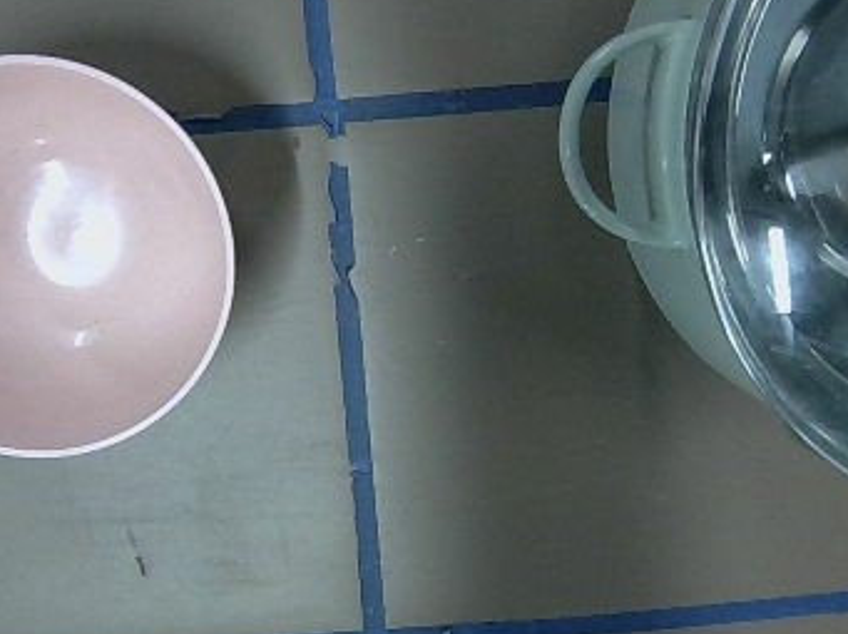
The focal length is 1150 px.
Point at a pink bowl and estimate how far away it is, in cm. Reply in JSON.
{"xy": [31, 244], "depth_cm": 48.1}
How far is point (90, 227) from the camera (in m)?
0.48
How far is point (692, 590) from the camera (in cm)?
51.8
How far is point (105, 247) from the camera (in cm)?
48.1
